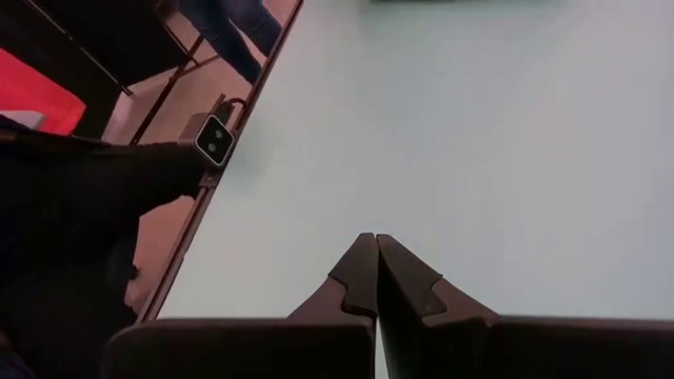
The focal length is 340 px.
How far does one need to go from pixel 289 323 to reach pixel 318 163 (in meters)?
0.333

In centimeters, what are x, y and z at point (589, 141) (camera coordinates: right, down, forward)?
(21.6, -4.2, 29.1)

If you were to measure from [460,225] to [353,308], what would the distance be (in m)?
0.241

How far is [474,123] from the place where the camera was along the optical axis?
1.106ft

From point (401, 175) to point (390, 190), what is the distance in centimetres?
1.9

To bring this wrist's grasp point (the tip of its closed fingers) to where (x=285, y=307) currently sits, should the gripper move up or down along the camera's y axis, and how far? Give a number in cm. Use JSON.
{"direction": "down", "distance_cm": 7.8}

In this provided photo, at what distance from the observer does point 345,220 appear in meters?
0.313

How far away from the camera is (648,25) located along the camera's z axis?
34.0cm

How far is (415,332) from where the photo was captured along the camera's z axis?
0.212ft

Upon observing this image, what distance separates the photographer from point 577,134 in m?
0.298

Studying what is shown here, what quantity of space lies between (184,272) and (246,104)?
0.232 metres

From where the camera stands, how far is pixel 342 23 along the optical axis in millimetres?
518

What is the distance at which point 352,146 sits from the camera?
1.199 ft

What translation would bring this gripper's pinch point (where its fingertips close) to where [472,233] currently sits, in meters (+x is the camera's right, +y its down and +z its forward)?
(0.098, 0.015, 0.165)

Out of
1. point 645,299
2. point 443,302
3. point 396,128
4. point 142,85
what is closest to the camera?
point 443,302

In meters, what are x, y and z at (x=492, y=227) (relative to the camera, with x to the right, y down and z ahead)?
(0.124, 0.029, 0.272)

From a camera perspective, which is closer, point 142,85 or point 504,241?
point 504,241

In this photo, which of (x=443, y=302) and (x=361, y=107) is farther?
(x=361, y=107)

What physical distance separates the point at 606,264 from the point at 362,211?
184 mm

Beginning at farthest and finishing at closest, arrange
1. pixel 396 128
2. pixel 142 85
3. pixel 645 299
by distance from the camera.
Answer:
pixel 142 85 > pixel 396 128 > pixel 645 299

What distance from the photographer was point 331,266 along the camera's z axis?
290 mm

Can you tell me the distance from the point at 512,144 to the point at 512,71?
4.07 inches

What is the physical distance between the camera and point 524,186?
284mm

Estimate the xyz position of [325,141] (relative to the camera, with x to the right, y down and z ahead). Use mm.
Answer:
(-13, -55, 381)

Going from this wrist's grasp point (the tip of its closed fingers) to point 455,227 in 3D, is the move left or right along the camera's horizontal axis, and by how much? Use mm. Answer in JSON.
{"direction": "right", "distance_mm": 86}

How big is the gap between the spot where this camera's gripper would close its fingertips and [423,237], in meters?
0.185

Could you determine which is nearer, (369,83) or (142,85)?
(369,83)
